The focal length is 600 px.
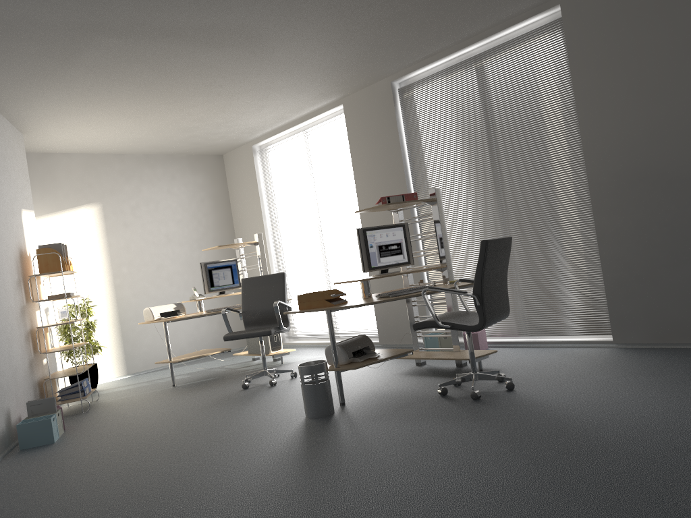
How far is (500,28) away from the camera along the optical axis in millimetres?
5489

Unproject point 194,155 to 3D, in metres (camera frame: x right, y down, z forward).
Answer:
(-2.25, -1.54, 8.90)

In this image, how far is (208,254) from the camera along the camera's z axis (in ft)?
29.1

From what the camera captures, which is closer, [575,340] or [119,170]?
[575,340]

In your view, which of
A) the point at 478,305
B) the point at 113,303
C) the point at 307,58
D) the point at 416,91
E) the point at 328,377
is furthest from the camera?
the point at 113,303

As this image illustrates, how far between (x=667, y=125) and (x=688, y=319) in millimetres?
1488

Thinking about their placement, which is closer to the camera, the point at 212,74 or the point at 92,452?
the point at 92,452

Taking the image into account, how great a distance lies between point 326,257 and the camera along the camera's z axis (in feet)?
25.4

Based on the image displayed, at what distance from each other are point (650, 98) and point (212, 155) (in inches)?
247

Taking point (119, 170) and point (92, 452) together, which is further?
point (119, 170)

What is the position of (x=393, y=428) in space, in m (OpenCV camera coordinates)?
(0.29, 1.03, 3.61)

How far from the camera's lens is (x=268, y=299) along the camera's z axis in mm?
6066

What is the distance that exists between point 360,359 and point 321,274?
11.1 feet

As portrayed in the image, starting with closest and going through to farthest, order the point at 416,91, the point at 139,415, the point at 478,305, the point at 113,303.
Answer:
the point at 478,305, the point at 139,415, the point at 416,91, the point at 113,303

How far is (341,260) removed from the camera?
773 cm

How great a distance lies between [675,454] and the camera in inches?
101

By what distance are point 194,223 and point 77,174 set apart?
5.61 feet

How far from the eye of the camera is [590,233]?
16.9ft

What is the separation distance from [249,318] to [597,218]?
3.40 metres

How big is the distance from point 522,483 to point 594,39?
12.6ft

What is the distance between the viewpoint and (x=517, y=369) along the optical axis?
15.5 ft

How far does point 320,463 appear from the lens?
318 cm

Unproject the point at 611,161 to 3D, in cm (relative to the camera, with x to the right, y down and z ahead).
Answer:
(216, -79, 488)
